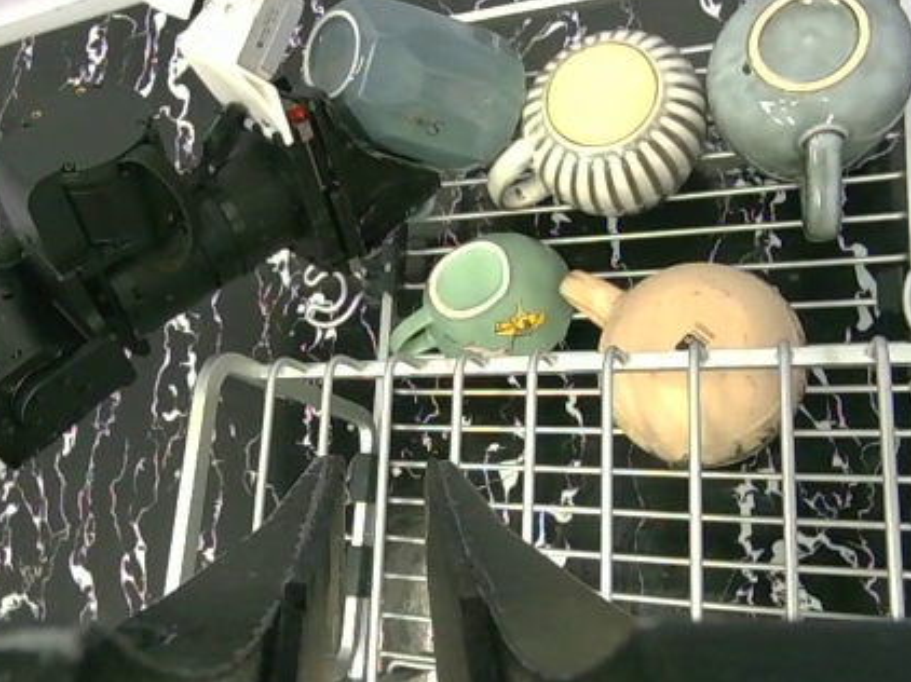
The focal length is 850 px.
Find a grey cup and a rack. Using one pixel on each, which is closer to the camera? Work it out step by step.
Grey cup: at (812, 61), depth: about 39.9 cm
Rack: at (827, 529), depth: about 47.2 cm
Comparison: 39.9 < 47.2
Answer: grey cup
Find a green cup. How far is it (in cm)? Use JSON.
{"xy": [493, 298], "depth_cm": 47.8}
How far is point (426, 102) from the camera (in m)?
0.439
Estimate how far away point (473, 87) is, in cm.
44.8
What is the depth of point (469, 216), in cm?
59.8
